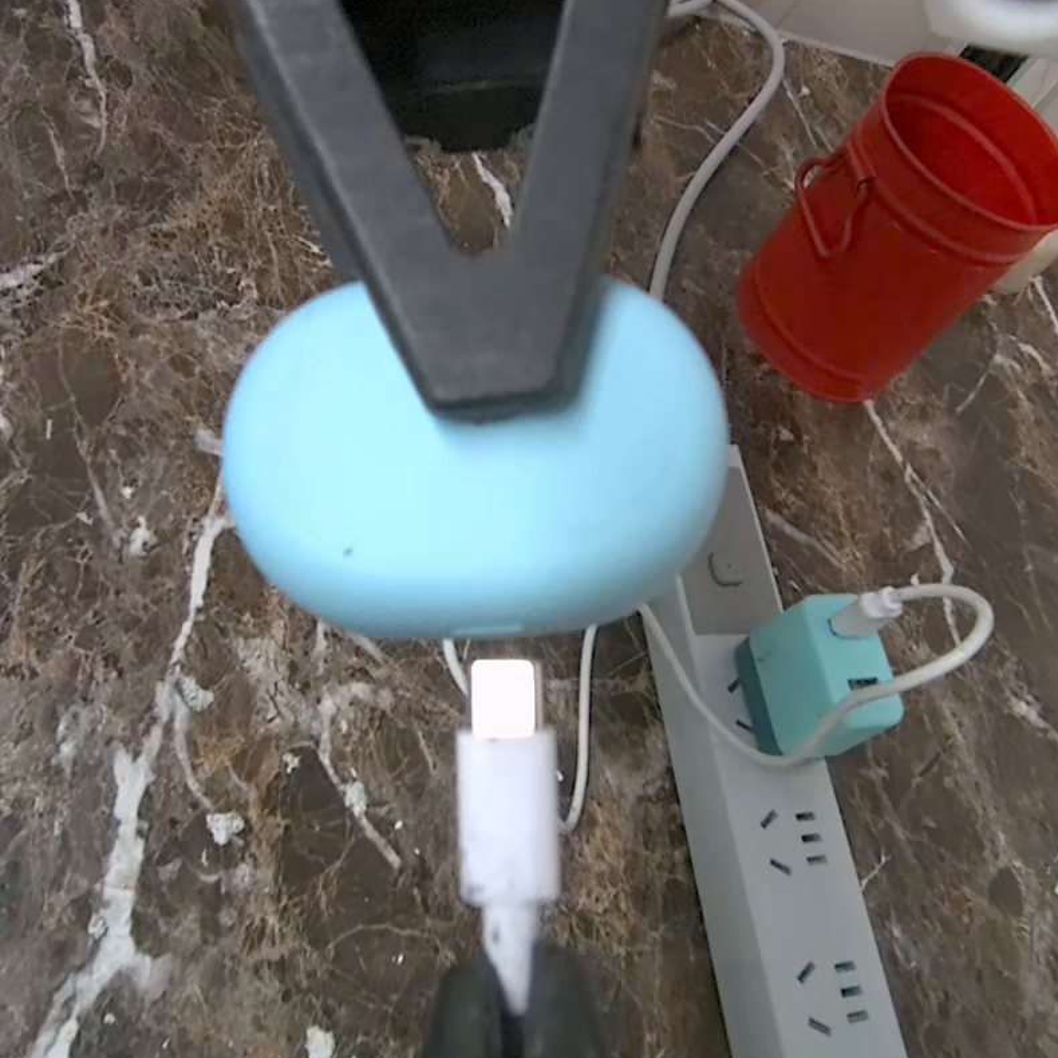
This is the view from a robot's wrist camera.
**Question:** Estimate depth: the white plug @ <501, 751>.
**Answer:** about 9.8 cm

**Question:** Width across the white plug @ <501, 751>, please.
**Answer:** about 1.0 cm

